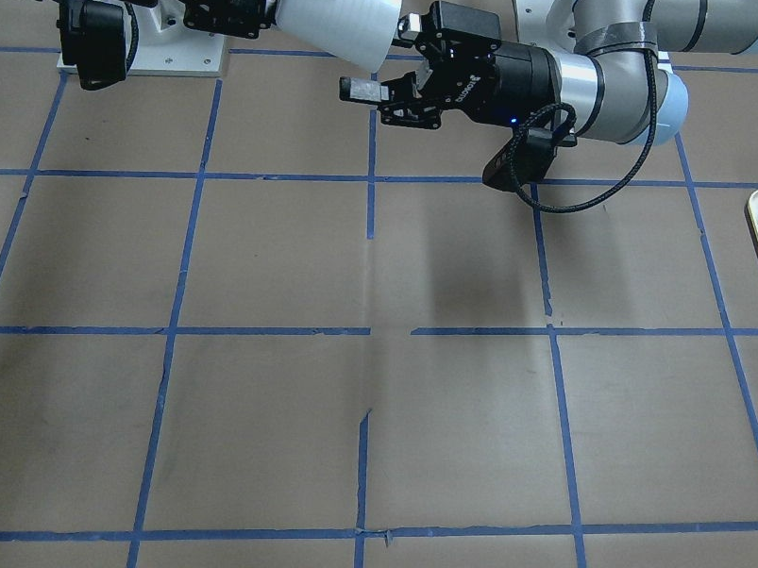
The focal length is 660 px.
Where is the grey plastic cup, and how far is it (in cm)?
(357, 24), 49.3 cm
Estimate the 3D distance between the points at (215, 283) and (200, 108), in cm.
30.9
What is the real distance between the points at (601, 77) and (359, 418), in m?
0.48
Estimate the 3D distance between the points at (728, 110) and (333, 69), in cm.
64.5
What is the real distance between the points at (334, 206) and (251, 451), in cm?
35.0
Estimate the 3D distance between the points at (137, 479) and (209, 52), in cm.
65.6
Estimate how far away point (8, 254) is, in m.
0.88
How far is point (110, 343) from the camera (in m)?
0.83
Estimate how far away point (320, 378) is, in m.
0.82
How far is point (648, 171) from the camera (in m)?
1.00
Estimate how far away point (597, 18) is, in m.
0.63
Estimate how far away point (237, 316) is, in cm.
85.6
